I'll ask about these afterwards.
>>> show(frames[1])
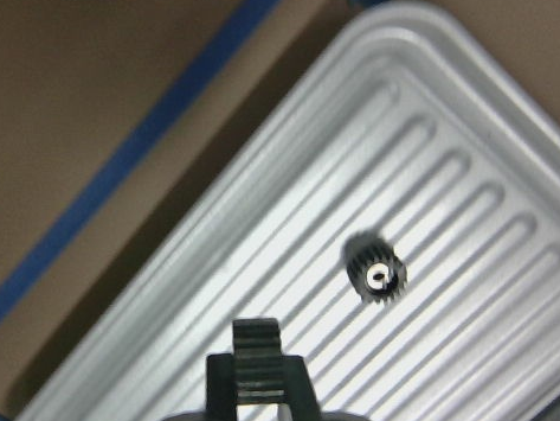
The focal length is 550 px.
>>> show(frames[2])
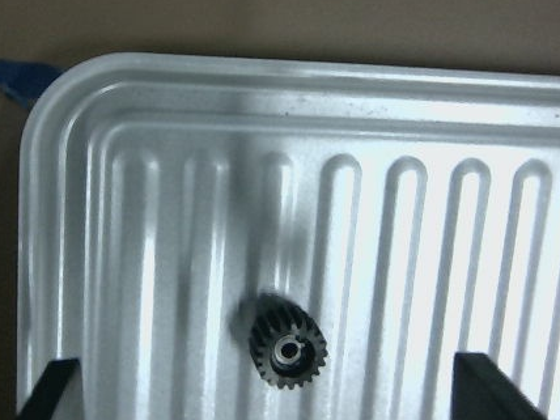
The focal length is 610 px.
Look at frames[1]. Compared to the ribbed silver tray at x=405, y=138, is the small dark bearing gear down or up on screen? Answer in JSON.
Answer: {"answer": "down"}
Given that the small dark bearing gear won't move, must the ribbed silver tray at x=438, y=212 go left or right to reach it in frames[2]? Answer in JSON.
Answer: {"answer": "left"}
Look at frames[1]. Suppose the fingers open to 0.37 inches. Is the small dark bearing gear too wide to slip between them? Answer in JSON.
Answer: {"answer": true}
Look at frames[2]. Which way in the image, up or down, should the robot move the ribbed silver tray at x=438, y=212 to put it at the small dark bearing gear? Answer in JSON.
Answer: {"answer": "down"}
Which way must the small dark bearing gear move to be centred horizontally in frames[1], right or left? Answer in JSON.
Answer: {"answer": "left"}
